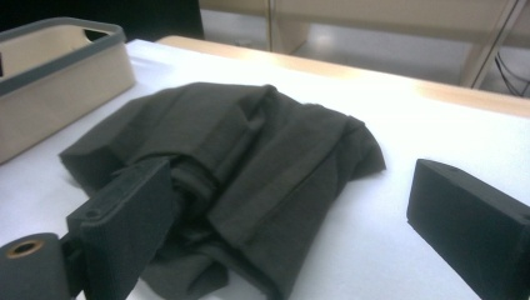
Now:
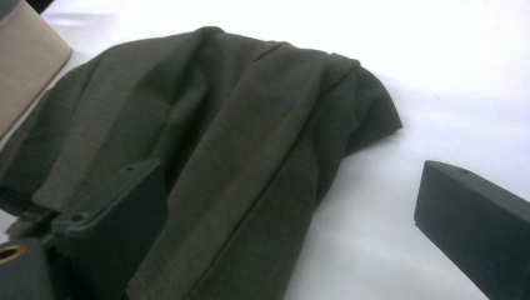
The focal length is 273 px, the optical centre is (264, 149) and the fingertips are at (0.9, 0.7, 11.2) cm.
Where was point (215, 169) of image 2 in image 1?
[277, 159]
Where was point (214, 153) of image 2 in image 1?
[277, 150]
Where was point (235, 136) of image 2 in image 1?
[291, 145]
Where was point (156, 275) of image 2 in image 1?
[233, 212]
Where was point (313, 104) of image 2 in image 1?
[339, 138]
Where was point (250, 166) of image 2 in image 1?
[298, 163]
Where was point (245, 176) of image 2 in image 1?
[296, 167]
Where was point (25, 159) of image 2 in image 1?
[126, 135]
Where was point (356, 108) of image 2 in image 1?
[361, 148]
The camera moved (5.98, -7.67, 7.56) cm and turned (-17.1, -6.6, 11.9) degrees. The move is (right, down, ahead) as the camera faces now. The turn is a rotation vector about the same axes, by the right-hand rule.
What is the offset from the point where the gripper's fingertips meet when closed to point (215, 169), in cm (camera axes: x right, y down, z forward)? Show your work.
In image 1: (277, 159)
Lens distortion: small
With the camera's turn undone = (277, 159) rotated by (17.1, 6.6, -11.9) degrees = (303, 69)
Parallax in y = 69 - 169 = -100 px
Pixels from centre = 69 - 149 = -80 px
Depth = (focal length * move down - pixels from centre * move ahead) / parallax = (273 * (-7.67) - (-80) * 7.56) / (-100) = (-2093.91 - (-604.8)) / (-100) = -1489.11 / (-100) = 14.9 cm
Right of the camera = (x - centre x) * depth / focal length = (215 - 264) * 14.9 / 273 = -2.7 cm
Down from the camera = (y - centre y) * depth / focal length = (169 - 149) * 14.9 / 273 = 1.1 cm
Offset = (right, down, depth) - fingertips = (-2.7, 1.1, 14.9) - (0.9, 0.7, 11.2) = (-3.6, 0.4, 3.7) cm
Is that point where the fingertips would close? no
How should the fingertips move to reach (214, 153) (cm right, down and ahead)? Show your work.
In image 1: (277, 150)
Lens distortion: small
With the camera's turn undone = (277, 150) rotated by (17.1, 6.6, -11.9) degrees = (301, 60)
Parallax in y = 60 - 153 = -93 px
Pixels from centre = 60 - 149 = -89 px
Depth = (focal length * move down - pixels from centre * move ahead) / parallax = (273 * (-7.67) - (-89) * 7.56) / (-93) = (-2093.91 - (-672.84)) / (-93) = -1421.07 / (-93) = 15.3 cm
Right of the camera = (x - centre x) * depth / focal length = (214 - 264) * 15.3 / 273 = -2.8 cm
Down from the camera = (y - centre y) * depth / focal length = (153 - 149) * 15.3 / 273 = 0.2 cm
Offset = (right, down, depth) - fingertips = (-2.8, 0.2, 15.3) - (0.9, 0.7, 11.2) = (-3.7, -0.5, 4.1) cm
Is that point where the fingertips would close? no
